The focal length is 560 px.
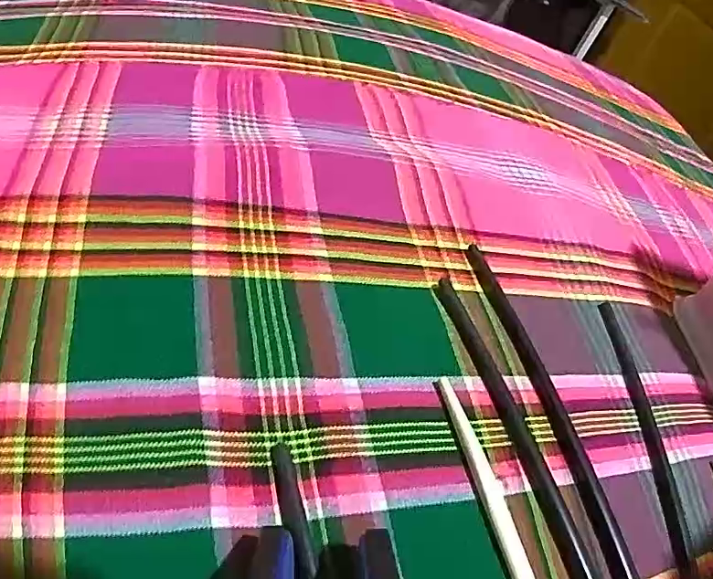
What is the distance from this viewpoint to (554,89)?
41.9 centimetres

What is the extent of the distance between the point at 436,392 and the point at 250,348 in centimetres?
5.6

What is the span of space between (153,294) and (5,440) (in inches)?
2.33

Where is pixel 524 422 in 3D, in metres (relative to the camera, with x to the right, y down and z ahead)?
(0.052, 0.040, 0.165)

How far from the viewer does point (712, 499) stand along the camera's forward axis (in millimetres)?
177

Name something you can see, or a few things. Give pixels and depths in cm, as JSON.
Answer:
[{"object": "black chopstick", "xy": [288, 493], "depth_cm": 12.7}]

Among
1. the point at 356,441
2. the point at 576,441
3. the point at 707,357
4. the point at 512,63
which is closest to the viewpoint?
the point at 356,441

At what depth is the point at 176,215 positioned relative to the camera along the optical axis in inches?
6.89

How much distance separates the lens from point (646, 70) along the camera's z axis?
4.558ft

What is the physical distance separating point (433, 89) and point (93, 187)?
203mm

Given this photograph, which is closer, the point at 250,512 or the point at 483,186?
the point at 250,512

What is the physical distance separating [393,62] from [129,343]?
247 mm

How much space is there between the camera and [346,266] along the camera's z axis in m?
0.186

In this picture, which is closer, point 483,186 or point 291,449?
point 291,449

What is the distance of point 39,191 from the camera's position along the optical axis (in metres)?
0.164

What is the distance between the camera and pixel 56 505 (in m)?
0.106

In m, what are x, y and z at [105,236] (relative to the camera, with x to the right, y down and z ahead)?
(-0.076, -0.019, 0.160)

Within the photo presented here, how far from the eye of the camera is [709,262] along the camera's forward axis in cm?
31.5
